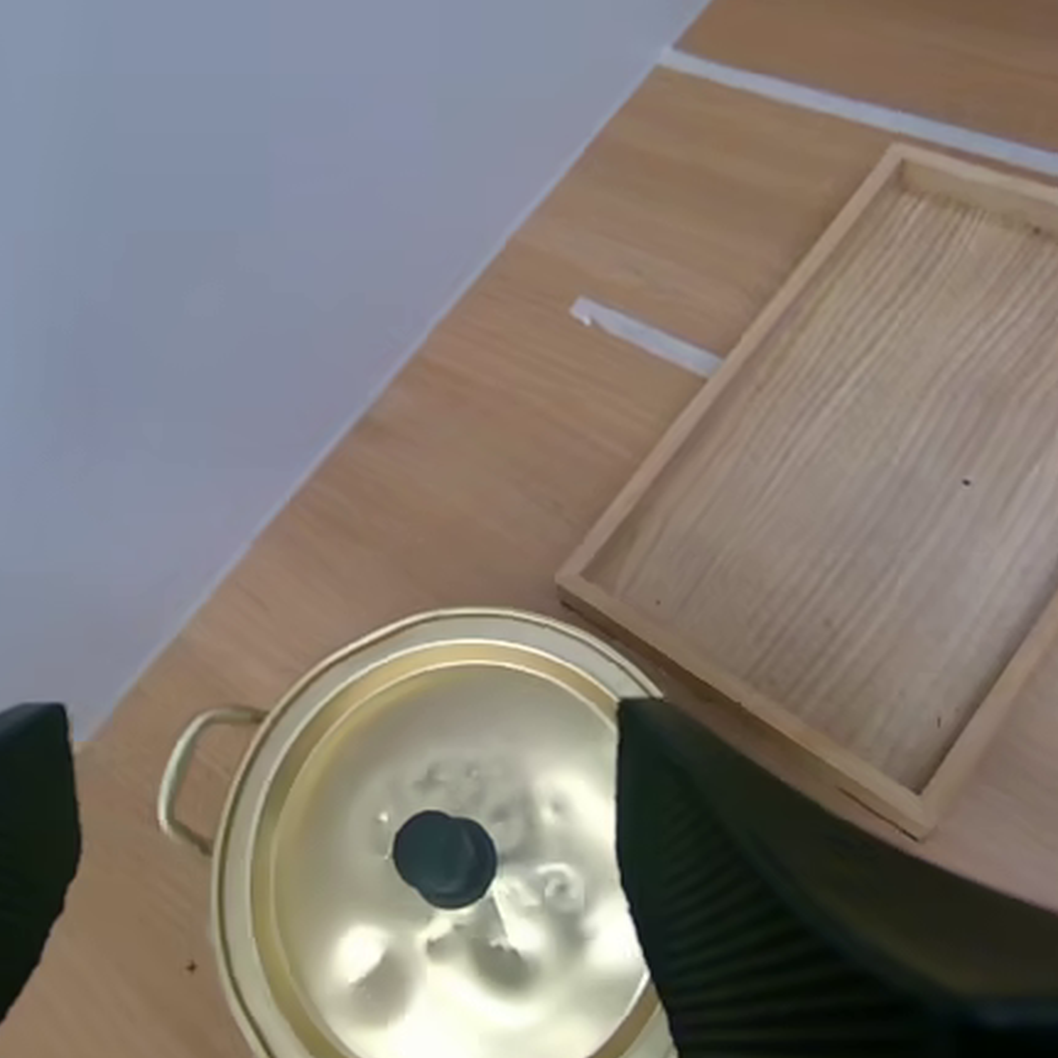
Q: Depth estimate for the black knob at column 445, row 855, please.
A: approximately 28.0 cm
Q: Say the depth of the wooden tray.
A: approximately 37.7 cm
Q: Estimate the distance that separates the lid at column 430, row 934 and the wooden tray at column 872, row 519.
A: approximately 23.1 cm
